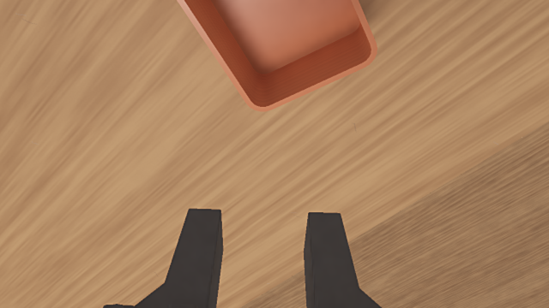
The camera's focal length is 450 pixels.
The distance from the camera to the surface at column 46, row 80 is 29 cm.
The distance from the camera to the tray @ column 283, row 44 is 27 cm.
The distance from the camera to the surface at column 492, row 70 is 29 cm.
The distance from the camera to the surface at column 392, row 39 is 27 cm.
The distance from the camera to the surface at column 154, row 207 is 36 cm.
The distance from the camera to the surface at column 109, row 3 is 26 cm.
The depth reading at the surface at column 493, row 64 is 28 cm.
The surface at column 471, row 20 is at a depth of 26 cm.
